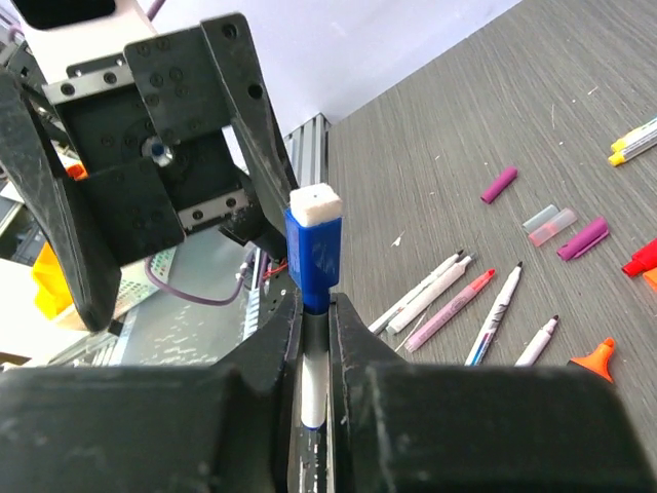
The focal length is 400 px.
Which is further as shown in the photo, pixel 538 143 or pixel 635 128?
pixel 538 143

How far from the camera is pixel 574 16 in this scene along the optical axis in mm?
470

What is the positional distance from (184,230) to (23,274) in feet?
12.172

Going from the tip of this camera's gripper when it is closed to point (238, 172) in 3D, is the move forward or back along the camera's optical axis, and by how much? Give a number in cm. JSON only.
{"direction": "forward", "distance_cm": 8.4}

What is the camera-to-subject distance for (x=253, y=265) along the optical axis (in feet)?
2.047

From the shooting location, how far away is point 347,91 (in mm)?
718

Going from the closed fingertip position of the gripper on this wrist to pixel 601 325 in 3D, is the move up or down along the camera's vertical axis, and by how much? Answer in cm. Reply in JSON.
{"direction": "down", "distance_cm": 3.5}

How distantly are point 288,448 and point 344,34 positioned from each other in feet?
2.246

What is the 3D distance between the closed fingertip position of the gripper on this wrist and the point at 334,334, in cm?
5.0

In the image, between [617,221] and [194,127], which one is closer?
[194,127]

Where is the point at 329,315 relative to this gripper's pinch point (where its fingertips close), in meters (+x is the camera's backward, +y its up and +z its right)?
(0.032, -0.001, 0.004)

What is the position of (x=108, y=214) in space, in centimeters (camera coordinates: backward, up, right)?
(-20.1, 1.9, -10.8)

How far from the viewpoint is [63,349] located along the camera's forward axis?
2.955 ft

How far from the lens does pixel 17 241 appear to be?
338.8cm

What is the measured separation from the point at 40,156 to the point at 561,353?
0.337m

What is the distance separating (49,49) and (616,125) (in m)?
0.433

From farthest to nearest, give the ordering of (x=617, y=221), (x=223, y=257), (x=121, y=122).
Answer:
(x=223, y=257)
(x=617, y=221)
(x=121, y=122)

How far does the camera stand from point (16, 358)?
284.6 cm

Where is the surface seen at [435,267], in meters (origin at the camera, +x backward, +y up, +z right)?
(-0.406, -0.017, 0.114)

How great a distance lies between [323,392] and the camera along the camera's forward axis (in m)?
0.132

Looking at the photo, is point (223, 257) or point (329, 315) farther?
point (223, 257)

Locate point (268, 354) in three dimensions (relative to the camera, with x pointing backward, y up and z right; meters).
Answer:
(-0.086, -0.022, -0.012)

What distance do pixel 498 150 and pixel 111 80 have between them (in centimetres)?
38.0

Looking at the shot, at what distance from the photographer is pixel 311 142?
0.719 meters

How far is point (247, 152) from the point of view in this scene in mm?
183

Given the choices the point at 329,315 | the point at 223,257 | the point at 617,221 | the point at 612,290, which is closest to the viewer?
the point at 329,315

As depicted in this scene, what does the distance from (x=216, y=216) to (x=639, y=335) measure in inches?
11.29
